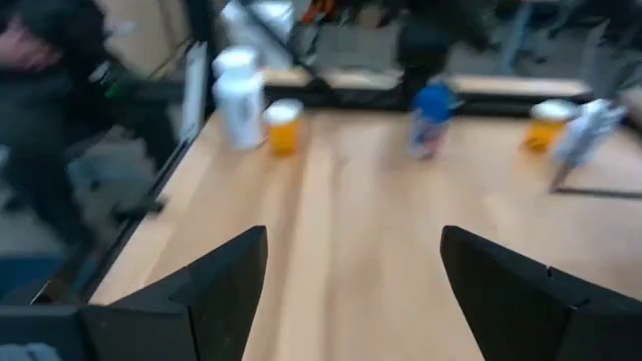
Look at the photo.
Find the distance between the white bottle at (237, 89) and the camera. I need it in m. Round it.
About 0.43 m.
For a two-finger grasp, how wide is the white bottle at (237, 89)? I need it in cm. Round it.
Around 6 cm across.
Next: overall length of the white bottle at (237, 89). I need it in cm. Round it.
I'd say 14 cm.
